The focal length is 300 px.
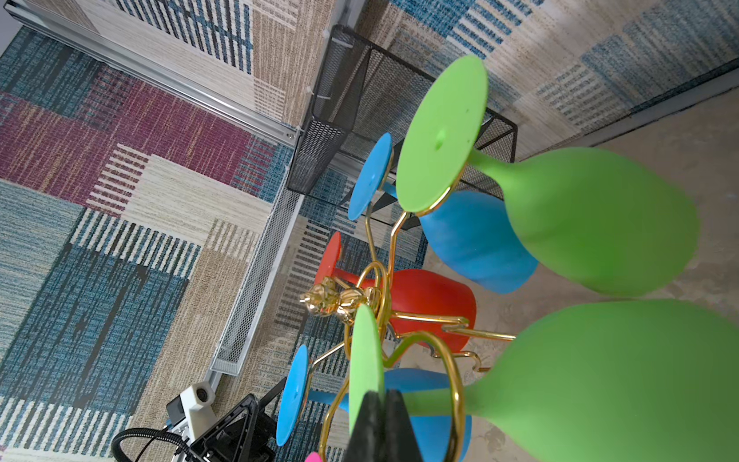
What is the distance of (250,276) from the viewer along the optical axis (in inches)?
26.26

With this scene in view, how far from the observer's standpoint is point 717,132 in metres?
0.293

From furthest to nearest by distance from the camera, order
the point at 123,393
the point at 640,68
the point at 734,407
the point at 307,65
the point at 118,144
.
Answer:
the point at 118,144
the point at 123,393
the point at 307,65
the point at 640,68
the point at 734,407

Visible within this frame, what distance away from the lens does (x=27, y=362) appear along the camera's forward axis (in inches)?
21.59

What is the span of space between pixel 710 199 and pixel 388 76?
42.4cm

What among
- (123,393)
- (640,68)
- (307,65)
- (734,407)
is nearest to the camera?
(734,407)

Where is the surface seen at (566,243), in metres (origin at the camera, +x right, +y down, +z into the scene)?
(0.130, 0.008, 0.193)

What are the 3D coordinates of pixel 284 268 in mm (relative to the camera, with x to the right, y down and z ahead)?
(-200, 86, 724)

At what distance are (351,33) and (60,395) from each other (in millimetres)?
758

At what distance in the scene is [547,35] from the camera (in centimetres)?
36.0

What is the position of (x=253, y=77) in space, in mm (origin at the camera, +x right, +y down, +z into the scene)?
(-222, -276, 597)

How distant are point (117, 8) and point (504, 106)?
0.663 metres

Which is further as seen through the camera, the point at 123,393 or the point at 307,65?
the point at 123,393

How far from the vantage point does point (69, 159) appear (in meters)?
0.613

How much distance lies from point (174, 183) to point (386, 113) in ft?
1.558

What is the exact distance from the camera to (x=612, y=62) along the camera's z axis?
0.360 m

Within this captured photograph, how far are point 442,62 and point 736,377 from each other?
0.443 metres

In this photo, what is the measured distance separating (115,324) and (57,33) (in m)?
0.542

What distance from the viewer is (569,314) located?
0.135 m

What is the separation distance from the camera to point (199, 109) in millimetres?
710

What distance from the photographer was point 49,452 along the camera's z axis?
21.33 inches

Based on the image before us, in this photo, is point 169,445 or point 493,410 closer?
point 493,410

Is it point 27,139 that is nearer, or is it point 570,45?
point 570,45
